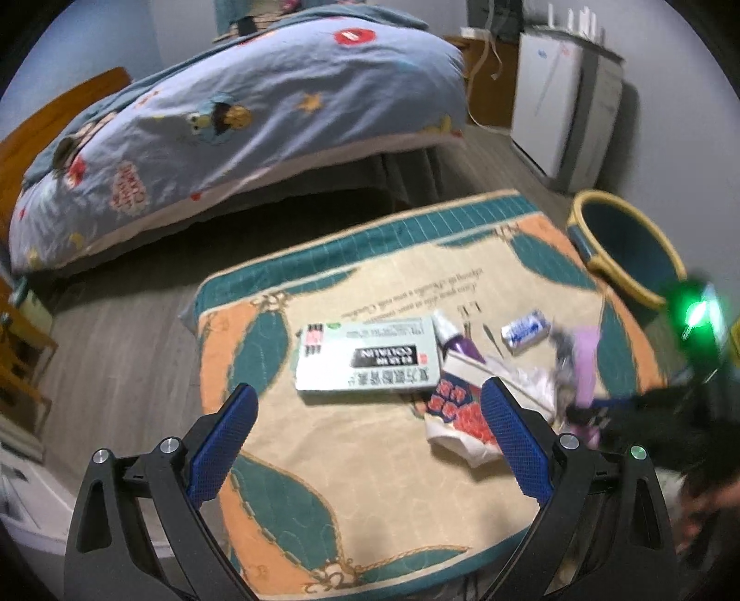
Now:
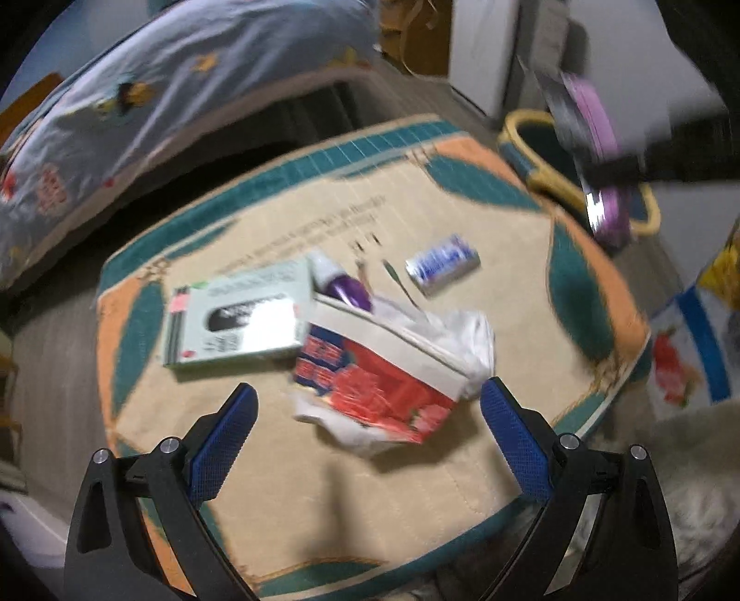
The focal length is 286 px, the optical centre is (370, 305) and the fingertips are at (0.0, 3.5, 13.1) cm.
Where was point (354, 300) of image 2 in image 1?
[469, 354]
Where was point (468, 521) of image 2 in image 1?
[528, 519]
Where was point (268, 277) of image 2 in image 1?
[400, 328]
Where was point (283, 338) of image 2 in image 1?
[415, 378]
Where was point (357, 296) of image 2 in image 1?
[471, 352]
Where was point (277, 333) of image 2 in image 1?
[411, 374]
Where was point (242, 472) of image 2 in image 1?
[364, 480]
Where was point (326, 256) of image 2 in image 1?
[447, 319]
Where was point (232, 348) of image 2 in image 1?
[372, 383]
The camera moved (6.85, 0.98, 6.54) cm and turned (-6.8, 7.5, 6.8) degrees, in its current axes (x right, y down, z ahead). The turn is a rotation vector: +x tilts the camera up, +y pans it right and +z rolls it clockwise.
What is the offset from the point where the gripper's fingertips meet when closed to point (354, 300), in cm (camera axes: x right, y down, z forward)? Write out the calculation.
Match in image 1: (469, 354)
Lens distortion: too large to triangulate
Depth ≈ 18.6 cm
Right of the camera = (x − centre x) × depth / focal length = (354 − 370) × 18.6 / 286 = -1.0 cm
Down from the camera = (y − centre y) × depth / focal length = (300 − 305) × 18.6 / 286 = -0.3 cm
From the fingertips = (right, down, depth) − fingertips = (-1.0, -0.3, 18.6) − (0.0, 3.5, 13.1) = (-1.0, -3.8, 5.5) cm
Between the fingers? no
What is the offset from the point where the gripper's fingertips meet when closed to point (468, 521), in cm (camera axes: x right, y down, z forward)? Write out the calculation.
Match in image 1: (528, 519)
Lens distortion: too large to triangulate
Depth ≈ 12.9 cm
Right of the camera ≈ 6.0 cm
Down from the camera ≈ 13.1 cm
From the fingertips = (right, down, depth) − fingertips = (6.0, 13.1, 12.9) − (0.0, 3.5, 13.1) = (6.0, 9.6, -0.2) cm
Between the fingers? no
